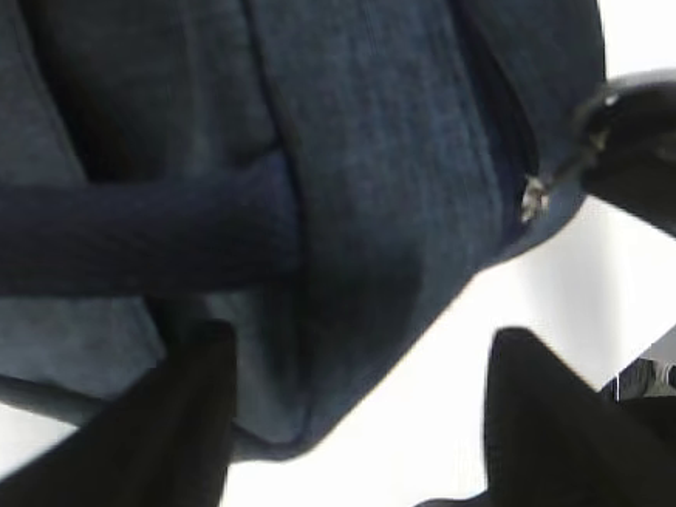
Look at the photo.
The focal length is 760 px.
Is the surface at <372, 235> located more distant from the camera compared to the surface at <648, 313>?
nope

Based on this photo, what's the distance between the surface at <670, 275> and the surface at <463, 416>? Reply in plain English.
Around 24.1cm, point to point.

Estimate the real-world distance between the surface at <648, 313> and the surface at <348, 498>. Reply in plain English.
That's roughly 29.0cm.

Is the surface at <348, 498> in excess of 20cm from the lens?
yep

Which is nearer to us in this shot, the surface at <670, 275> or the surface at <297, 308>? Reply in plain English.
The surface at <297, 308> is in front.

